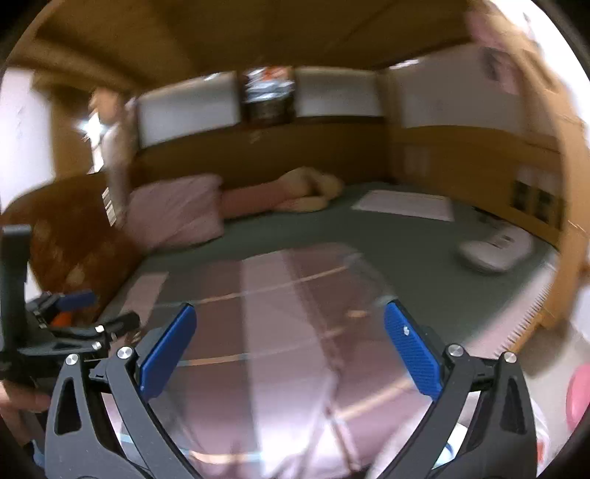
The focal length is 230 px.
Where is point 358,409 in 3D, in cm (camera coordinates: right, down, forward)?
(10.1, 25.9, 26.5)

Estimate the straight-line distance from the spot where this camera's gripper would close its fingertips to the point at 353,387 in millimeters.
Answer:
288

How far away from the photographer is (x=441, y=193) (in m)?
1.180

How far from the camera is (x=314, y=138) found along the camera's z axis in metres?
1.458

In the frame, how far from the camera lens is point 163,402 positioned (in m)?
0.278

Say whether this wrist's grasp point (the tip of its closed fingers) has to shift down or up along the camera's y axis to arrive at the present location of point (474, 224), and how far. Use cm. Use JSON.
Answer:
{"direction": "up", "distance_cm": 10.5}

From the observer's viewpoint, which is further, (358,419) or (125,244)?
(125,244)

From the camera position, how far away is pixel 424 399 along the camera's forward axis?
0.819 feet

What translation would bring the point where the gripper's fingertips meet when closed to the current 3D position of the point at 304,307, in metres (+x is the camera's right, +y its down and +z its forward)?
(0.027, 0.120, 0.379)

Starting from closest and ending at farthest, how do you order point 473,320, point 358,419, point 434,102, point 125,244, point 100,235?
point 358,419
point 473,320
point 100,235
point 125,244
point 434,102

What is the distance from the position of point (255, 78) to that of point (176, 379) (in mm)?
1791

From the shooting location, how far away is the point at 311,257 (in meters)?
0.707

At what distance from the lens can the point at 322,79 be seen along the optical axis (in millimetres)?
1346

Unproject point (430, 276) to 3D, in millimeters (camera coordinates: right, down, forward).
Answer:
(380, 102, 537)

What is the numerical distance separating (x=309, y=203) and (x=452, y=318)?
871 mm

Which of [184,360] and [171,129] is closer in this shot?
[184,360]

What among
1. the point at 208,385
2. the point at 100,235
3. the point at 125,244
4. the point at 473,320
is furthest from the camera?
the point at 125,244

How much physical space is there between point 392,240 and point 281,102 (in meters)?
1.319

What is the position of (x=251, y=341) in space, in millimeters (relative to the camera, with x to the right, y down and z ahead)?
(-83, 207, 427)

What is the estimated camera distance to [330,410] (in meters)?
0.272

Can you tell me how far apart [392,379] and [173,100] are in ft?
5.956

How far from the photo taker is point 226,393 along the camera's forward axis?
0.312 meters

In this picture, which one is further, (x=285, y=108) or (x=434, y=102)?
(x=285, y=108)

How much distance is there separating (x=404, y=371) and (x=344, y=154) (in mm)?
1502

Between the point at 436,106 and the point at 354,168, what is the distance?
0.778 m

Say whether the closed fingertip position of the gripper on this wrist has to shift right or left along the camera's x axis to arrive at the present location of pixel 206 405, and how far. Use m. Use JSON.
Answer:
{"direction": "left", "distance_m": 0.144}

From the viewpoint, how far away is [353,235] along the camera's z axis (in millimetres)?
836
